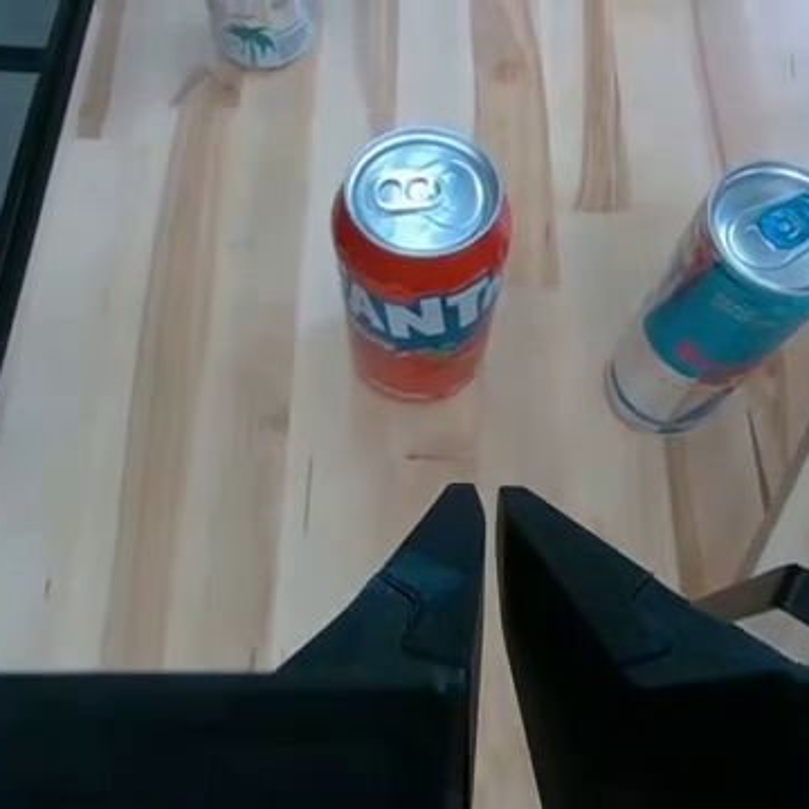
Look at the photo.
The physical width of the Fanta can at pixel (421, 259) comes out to 57 millimeters.
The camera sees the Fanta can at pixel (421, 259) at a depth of 243 millimeters.
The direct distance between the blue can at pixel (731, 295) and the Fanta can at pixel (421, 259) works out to 103 millimeters.
